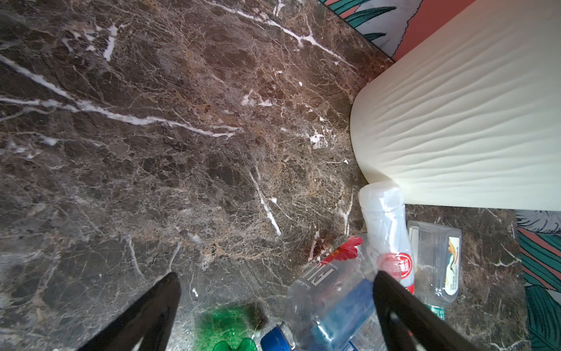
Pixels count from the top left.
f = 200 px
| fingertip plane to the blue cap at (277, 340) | 38 mm |
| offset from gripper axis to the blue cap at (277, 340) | right: 2 mm and down: 135 mm |
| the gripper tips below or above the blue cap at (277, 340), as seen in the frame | above |
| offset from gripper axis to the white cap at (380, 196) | right: 140 mm and down: 60 mm |
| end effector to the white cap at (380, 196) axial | 156 mm |
